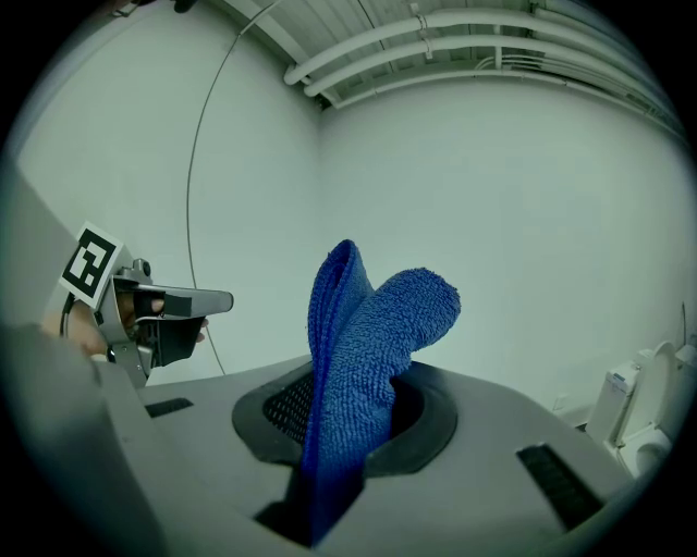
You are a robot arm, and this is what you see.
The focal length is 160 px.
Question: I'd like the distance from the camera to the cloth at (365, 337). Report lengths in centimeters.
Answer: 6.6

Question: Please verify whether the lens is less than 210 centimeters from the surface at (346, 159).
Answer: yes

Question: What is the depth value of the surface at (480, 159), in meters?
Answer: 0.652

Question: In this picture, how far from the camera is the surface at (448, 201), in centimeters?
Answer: 75.1

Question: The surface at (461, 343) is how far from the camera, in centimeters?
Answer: 71.7

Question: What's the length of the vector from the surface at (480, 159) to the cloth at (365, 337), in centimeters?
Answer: 115.6

